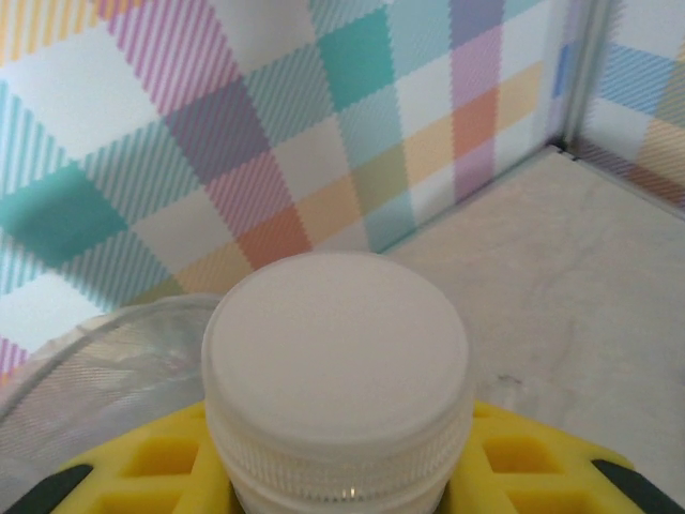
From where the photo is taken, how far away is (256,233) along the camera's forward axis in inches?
21.31

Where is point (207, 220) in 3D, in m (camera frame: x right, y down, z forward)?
(-0.151, -0.045, 0.492)

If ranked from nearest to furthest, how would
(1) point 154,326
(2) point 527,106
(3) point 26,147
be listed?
(1) point 154,326 < (3) point 26,147 < (2) point 527,106

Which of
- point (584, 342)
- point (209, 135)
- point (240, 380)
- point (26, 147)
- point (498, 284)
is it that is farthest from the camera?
point (498, 284)

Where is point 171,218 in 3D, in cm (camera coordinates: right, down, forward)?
(-18.3, -4.4, 46.6)

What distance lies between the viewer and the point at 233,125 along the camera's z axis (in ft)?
1.443

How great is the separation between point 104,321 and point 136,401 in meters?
0.075

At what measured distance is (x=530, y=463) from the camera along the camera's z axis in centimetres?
6.6

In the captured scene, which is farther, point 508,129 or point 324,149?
point 508,129

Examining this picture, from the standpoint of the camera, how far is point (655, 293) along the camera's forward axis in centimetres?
53.4

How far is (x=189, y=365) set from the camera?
35.1cm

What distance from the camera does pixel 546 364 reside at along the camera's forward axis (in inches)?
20.01

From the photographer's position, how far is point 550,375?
0.500 meters

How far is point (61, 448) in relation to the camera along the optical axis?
1.050 ft

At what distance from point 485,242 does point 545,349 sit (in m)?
0.187

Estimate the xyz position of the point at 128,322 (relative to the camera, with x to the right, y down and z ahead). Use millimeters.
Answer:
(-163, 51, 328)

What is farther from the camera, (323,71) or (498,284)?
(498,284)

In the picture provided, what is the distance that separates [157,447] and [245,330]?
27mm

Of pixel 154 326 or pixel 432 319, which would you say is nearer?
pixel 432 319

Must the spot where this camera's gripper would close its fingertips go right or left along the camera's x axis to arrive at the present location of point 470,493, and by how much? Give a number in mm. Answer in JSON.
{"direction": "right", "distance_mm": 17}

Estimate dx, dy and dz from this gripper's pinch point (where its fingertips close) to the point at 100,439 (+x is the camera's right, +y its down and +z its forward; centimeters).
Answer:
(-19.6, 11.4, 25.0)

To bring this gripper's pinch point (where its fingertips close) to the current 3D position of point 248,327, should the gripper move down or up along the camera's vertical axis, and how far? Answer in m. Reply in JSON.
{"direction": "up", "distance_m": 0.025}

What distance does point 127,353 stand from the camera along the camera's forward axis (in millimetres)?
334

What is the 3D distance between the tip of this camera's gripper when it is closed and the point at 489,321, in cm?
51.2

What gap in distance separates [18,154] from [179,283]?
0.220 metres

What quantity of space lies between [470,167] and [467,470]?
26.92 inches

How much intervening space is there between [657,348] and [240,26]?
57.8cm
